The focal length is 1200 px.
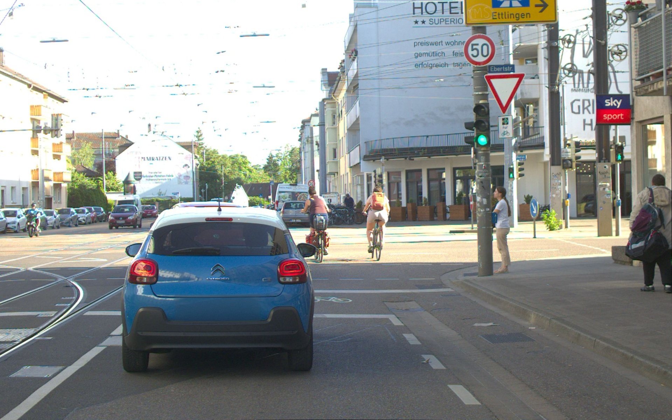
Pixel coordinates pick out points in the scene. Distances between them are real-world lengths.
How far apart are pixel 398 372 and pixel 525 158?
47032mm

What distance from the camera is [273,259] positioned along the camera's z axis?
1013 centimetres

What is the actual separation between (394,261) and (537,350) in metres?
15.6

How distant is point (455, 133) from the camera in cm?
7277

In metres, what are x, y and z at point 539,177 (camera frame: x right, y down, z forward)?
(11.34, -1.52, 65.95)

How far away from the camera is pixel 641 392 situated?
9402 millimetres

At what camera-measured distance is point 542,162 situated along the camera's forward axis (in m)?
65.8

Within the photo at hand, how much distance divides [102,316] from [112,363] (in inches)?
176

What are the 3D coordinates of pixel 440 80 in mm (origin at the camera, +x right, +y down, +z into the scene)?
(6472, -7528, 72679)

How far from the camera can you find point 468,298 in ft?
61.8

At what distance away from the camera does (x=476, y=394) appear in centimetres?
967

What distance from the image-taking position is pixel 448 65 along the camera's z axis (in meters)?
72.7

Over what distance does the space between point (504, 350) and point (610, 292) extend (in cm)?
486

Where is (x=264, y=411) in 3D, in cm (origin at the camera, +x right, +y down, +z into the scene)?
(-51, 152, 896)

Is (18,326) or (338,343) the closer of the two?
(338,343)

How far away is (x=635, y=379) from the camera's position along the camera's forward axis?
10172mm

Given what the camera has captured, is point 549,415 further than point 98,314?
No

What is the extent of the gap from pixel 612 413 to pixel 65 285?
14.8 metres

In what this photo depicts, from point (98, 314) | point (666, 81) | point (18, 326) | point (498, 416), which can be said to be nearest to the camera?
point (498, 416)

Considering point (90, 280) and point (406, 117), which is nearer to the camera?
point (90, 280)

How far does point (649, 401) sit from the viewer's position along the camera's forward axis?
8979mm

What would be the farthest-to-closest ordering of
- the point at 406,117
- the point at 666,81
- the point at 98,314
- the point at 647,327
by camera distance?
the point at 406,117 → the point at 666,81 → the point at 98,314 → the point at 647,327

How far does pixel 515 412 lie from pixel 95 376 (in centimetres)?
382
